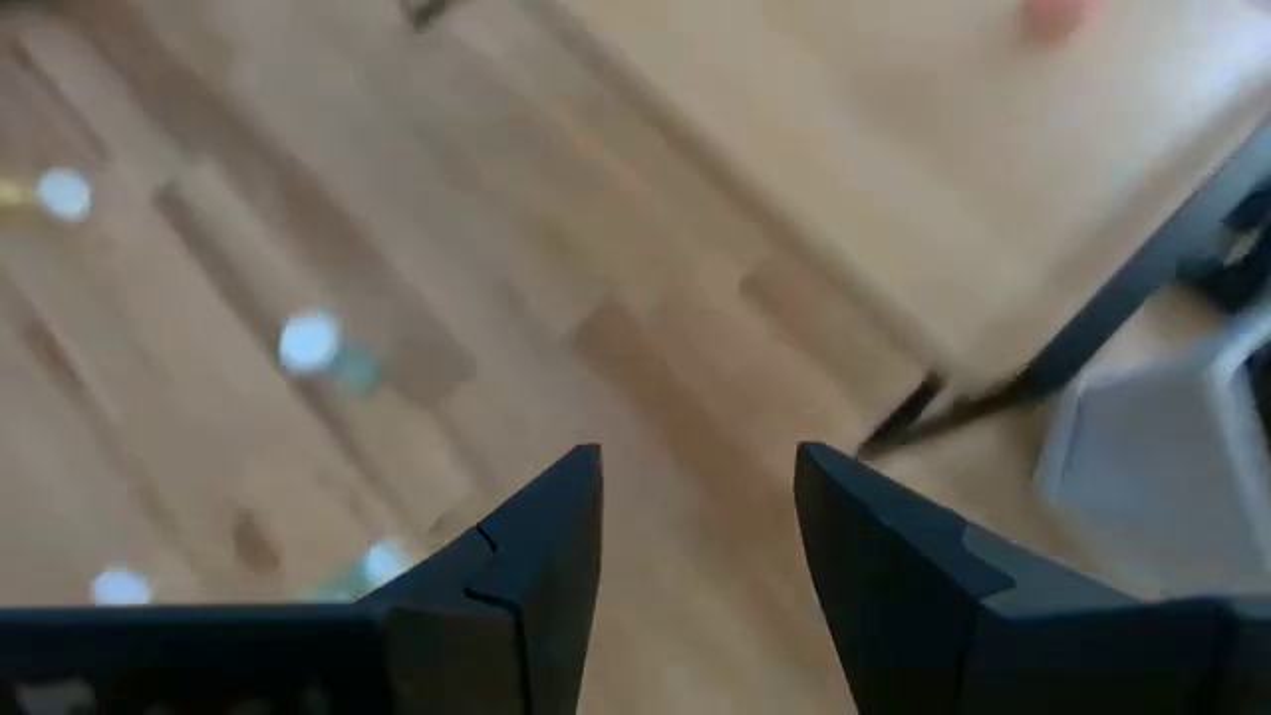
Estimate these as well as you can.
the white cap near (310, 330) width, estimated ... 0.036 m
